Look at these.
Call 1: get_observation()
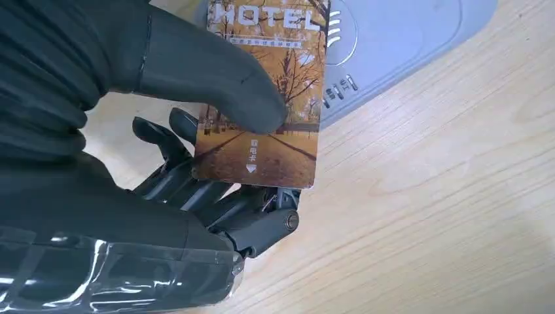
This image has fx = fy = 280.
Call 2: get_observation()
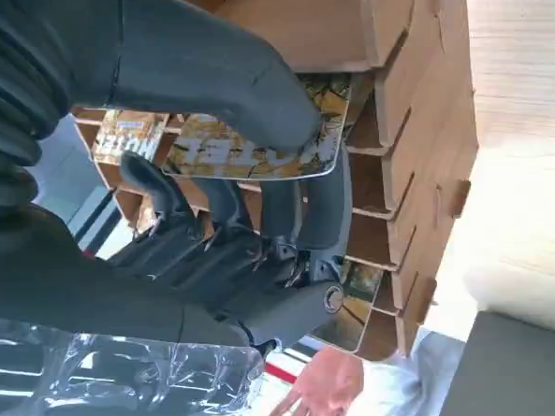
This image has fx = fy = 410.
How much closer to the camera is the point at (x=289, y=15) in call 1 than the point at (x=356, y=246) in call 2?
7.0 cm
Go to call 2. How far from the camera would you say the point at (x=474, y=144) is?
25.0 cm
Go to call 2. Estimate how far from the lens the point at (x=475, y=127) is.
24.2 cm
